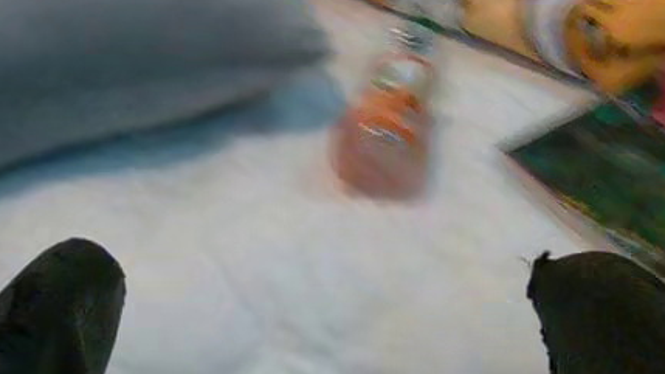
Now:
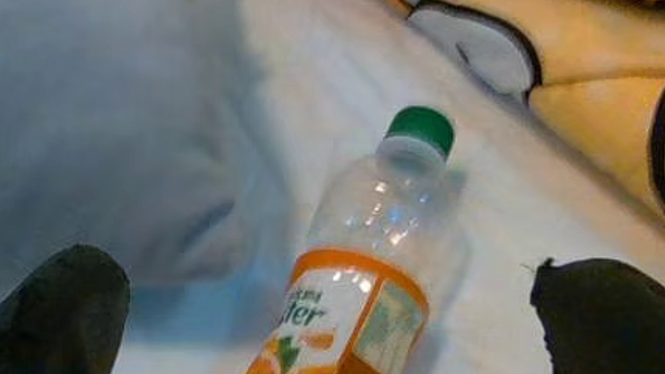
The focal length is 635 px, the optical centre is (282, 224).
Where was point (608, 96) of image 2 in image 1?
[498, 6]
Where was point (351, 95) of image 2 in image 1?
[360, 40]
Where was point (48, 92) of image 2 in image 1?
out of view
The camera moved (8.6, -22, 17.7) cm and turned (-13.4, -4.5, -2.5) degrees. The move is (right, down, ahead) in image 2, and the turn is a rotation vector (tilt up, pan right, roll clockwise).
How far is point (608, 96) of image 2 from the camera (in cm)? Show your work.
In image 1: (498, 6)
Lens distortion: small
Corrected for the turn = (498, 6) rotated by (13.4, 4.5, 2.5) degrees = (600, -177)
Parallax in y = -177 - 96 = -273 px
Pixels from centre = -177 - 224 = -401 px
Depth = (focal length × move down - pixels from centre × move ahead) / parallax = (635 × (-22) - (-401) × 17.7) / (-273) = (-13970 - (-7097.7)) / (-273) = -6872.3 / (-273) = 25.2 cm
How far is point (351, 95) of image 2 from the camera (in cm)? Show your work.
In image 1: (360, 40)
Lens distortion: small
Corrected for the turn = (360, 40) rotated by (13.4, 4.5, 2.5) degrees = (435, -135)
Parallax in y = -135 - 95 = -230 px
Pixels from centre = -135 - 224 = -359 px
Depth = (focal length × move down - pixels from centre × move ahead) / parallax = (635 × (-22) - (-359) × 17.7) / (-230) = (-13970 - (-6354.3)) / (-230) = -7615.7 / (-230) = 33.1 cm
